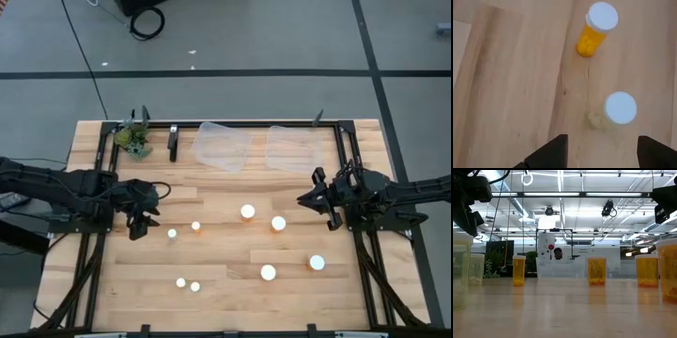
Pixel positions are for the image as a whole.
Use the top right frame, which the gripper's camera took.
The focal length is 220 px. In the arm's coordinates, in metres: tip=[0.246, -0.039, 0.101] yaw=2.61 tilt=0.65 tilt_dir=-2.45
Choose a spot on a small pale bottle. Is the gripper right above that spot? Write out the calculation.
Small pale bottle: at (618, 110)
Where the gripper would land: (569, 157)
Gap right in the picture ≈ 0.027 m
Gap up in the picture ≈ 0.032 m
Picture right, in the arm's axes = (cos(yaw), sin(yaw)) = (cos(2.61), sin(2.61)) = (-0.862, 0.507)
Picture up, in the arm's axes = (-sin(yaw), cos(yaw)) = (-0.507, -0.862)
Move = gap right · picture right + gap up · picture up = 0.027 · (-0.862, 0.507) + 0.032 · (-0.507, -0.862) = (-0.039, -0.014) m
New position = tip + move = (0.246, -0.039) + (-0.039, -0.014) = (0.207, -0.053) m
Distance to move = √((-0.039)² + (-0.014)²) = 0.041 m
Lined up (within 0.02 m)? 0.041 ≥ 0.02, so no
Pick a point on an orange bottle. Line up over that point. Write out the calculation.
Orange bottle: at (597, 28)
Where the gripper would land: (569, 157)
Gap right in the picture ≈ 0.011 m
Gap up in the picture ≈ 0.102 m
Picture right, in the arm's axes = (cos(yaw), sin(yaw)) = (cos(2.61), sin(2.61)) = (-0.862, 0.507)
Picture up, in the arm's axes = (-sin(yaw), cos(yaw)) = (-0.507, -0.862)
Move = gap right · picture right + gap up · picture up = 0.011 · (-0.862, 0.507) + 0.102 · (-0.507, -0.862) = (-0.061, -0.082) m
New position = tip + move = (0.246, -0.039) + (-0.061, -0.082) = (0.185, -0.121) m
Distance to move = √((-0.061)² + (-0.082)²) = 0.102 m
Lined up to begin with (within 0.02 m)? 0.102 ≥ 0.02, so no
